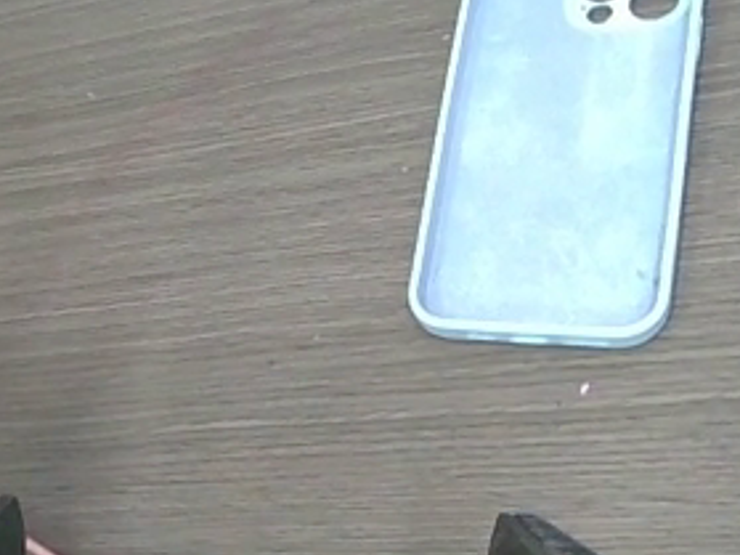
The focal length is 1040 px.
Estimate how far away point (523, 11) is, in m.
0.37
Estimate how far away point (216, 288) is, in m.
0.38
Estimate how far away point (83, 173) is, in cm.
42.8
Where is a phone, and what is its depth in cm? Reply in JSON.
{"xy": [563, 134], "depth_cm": 35.0}
